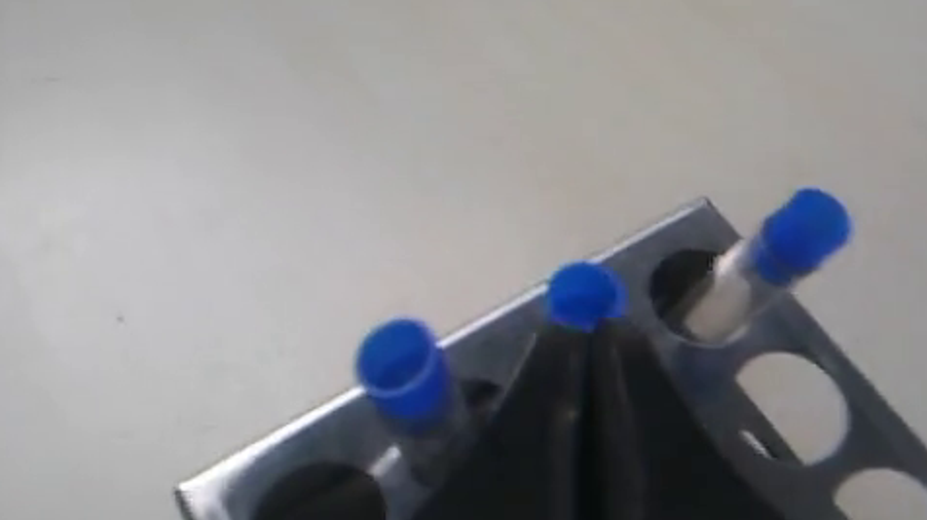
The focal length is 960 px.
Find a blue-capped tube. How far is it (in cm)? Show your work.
Position in the image: (803, 234)
Opposite edges: (739, 241), (781, 292)
Size in pixels = √((781 - 739)² + (292 - 241)²) = 66 px
True size ≈ 1.1 cm
Distance from the camera = focal length · true size / size in pixels = 960 · 1.1 / 66 = 16.0 cm
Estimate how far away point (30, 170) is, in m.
0.285
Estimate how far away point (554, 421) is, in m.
0.091
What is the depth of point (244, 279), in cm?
27.1
